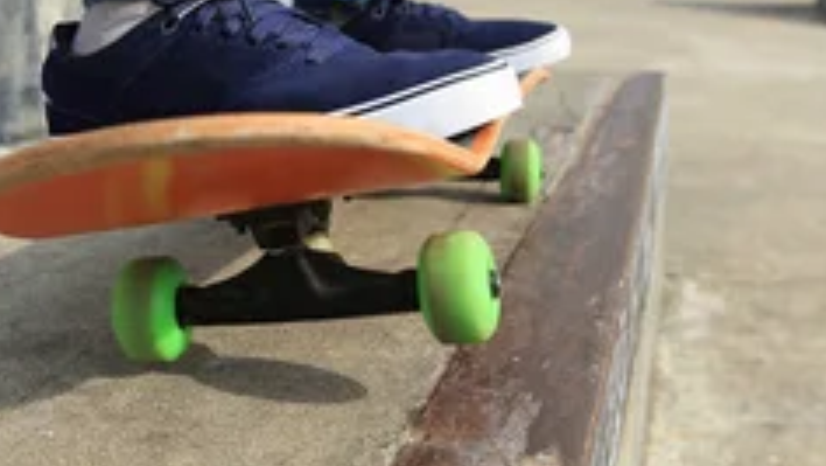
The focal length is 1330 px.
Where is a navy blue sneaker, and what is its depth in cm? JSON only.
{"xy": [260, 64], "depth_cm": 71.2}
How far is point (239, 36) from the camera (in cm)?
71.8
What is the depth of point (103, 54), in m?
0.729
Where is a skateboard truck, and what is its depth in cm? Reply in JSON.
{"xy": [306, 285], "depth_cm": 73.7}
